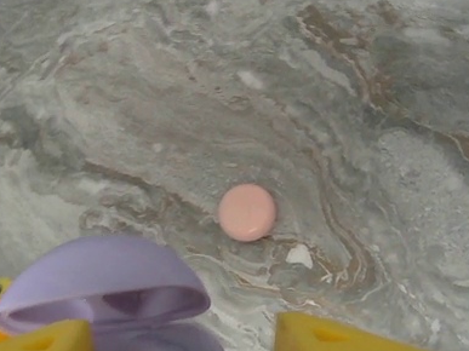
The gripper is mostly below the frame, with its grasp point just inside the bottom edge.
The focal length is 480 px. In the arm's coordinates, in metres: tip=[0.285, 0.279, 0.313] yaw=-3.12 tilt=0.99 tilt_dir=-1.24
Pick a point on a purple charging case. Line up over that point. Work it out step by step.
Purple charging case: at (109, 298)
Spot straight below the gripper: (200, 342)
Gap right in the image ≈ -0.015 m
Gap up in the image ≈ 0.008 m
Image right, in the arm's axes = (cos(yaw), sin(yaw)) = (cos(-3.12), sin(-3.12)) = (-1.000, -0.022)
Image up, in the arm's axes = (-sin(yaw), cos(yaw)) = (0.022, -1.000)
Move = gap right × image right + gap up × image up = -0.015 × (-1.000, -0.022) + 0.008 × (0.022, -1.000) = (0.015, -0.008) m
Target = tip + move = (0.285, 0.279) + (0.015, -0.008) = (0.300, 0.271) m
Length of the move = √(0.015² + (-0.008)²) = 0.017 m
Lined up already (within 0.02 m)? 0.017 < 0.02, so yes
